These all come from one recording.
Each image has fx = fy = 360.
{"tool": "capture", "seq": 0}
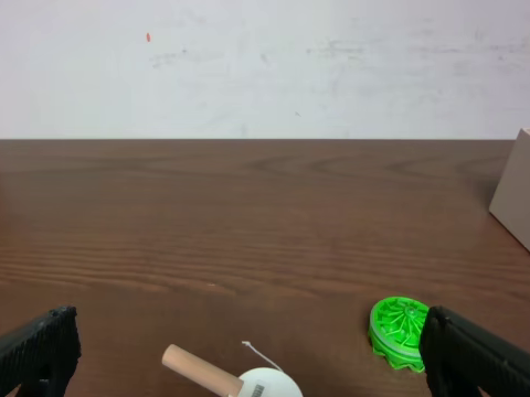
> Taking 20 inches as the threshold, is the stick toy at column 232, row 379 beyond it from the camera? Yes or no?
No
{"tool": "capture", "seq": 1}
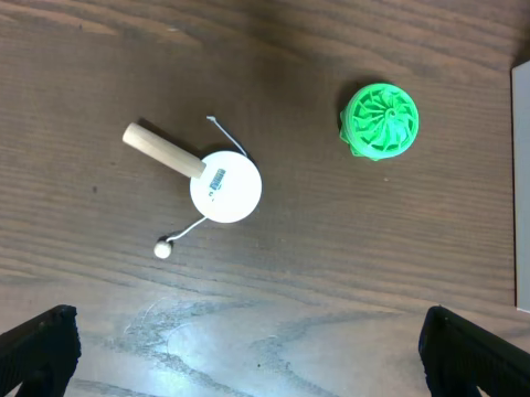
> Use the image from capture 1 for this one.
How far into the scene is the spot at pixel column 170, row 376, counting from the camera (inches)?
9.9
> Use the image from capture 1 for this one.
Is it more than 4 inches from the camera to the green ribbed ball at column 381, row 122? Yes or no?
Yes
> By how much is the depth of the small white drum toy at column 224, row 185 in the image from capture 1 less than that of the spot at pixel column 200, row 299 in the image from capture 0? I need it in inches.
2.5
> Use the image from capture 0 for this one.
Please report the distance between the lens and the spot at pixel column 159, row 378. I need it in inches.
9.9
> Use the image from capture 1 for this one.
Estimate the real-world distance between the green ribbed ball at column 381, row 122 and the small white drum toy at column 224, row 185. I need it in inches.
4.5
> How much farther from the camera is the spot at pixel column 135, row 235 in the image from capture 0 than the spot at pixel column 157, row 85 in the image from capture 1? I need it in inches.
5.3
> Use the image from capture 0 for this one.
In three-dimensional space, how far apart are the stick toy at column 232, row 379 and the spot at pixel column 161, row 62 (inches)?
19.2
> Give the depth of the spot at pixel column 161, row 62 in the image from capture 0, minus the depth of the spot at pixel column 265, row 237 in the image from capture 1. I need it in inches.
11.7
